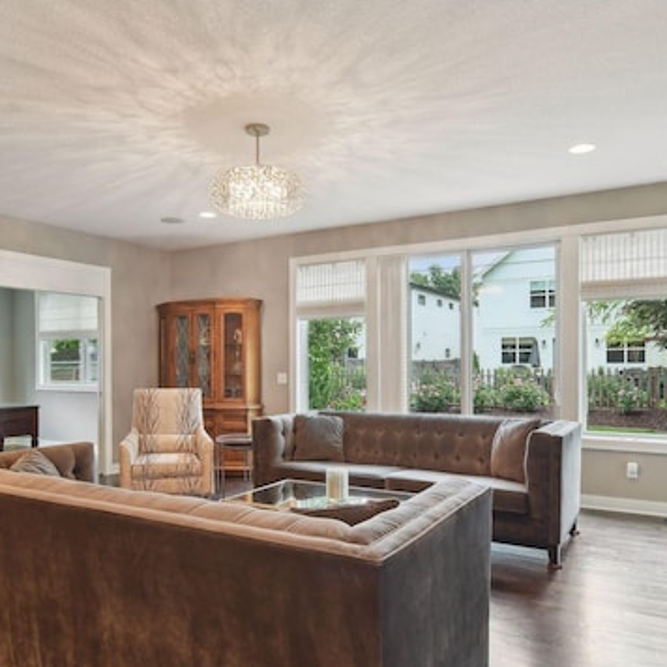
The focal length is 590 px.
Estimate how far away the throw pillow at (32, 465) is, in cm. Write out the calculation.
Endpoints: (9, 467), (60, 473)
Actual size: about 22.0 cm
Size in pixels = sqrt((60 - 9)^2 + (473 - 467)^2) = 51 px
Depth = focal length * actual size / size in pixels = 590 * 22.0 / 51 = 254.5 cm
